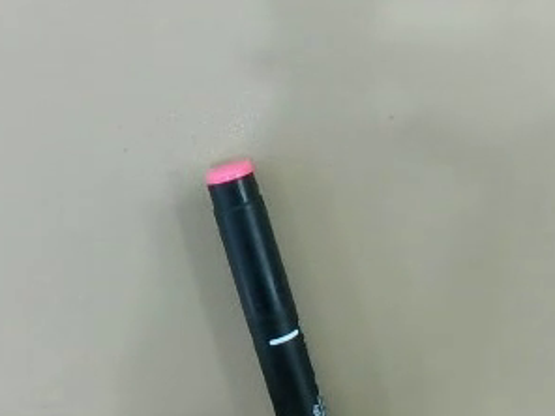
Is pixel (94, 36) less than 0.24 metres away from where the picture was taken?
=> Yes.
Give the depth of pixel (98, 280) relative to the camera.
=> About 0.138 metres.
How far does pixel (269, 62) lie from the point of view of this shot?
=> About 0.127 metres.
